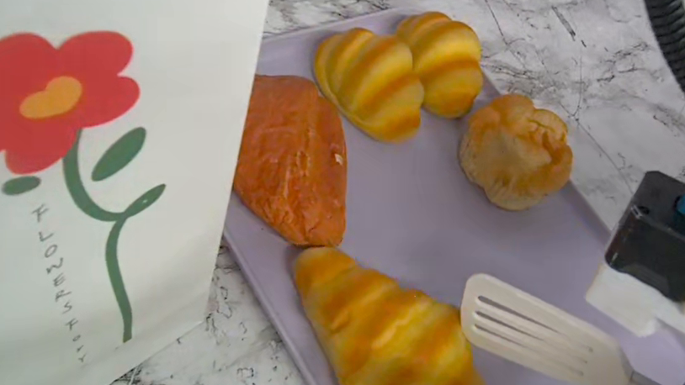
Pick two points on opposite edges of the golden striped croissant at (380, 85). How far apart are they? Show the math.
Actual size ≈ 8.9 cm
Opposite edges: (331, 36), (419, 124)
Size in pixels = √((419 − 331)² + (124 − 36)²) = 124 px
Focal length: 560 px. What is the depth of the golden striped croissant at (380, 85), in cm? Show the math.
Distance from the camera = focal length × actual size / size in pixels = 560 × 8.9 / 124 = 40.2 cm
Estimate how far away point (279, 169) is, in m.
0.332
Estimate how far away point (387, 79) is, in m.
0.406
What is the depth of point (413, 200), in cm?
40.7
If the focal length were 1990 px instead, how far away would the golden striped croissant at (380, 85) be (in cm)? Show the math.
Distance from the camera = focal length × actual size / size in pixels = 1990 × 8.9 / 124 = 142.8 cm
